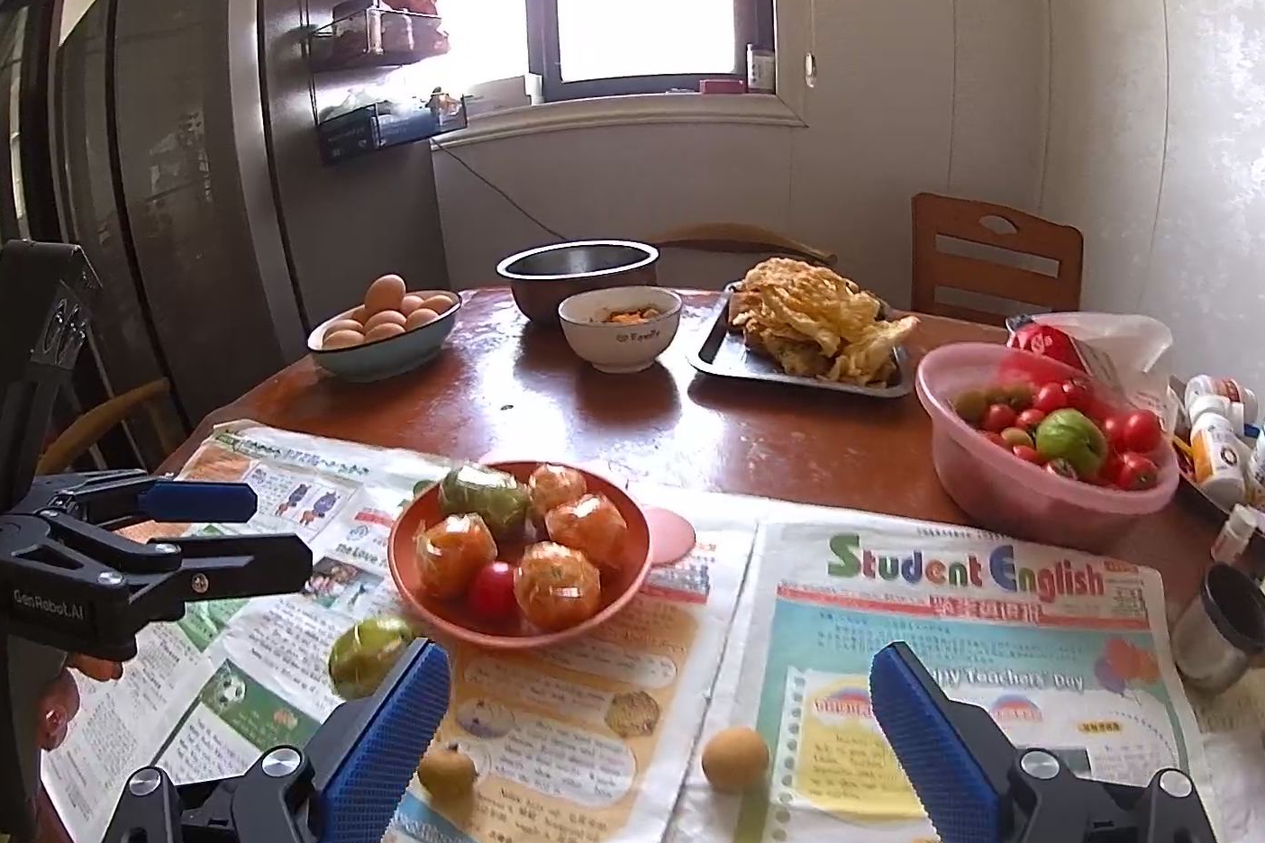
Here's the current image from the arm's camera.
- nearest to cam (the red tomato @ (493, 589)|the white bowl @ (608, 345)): red tomato
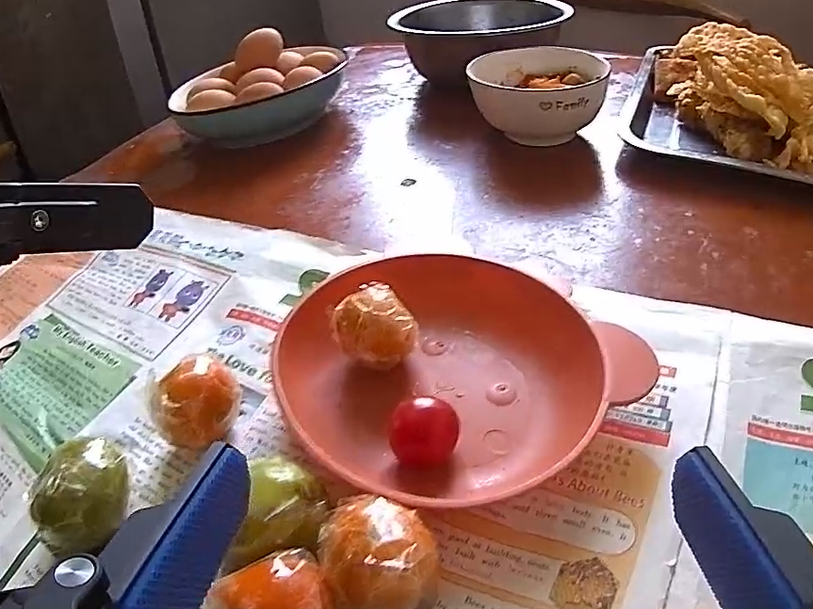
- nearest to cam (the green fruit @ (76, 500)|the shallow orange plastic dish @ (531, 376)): green fruit
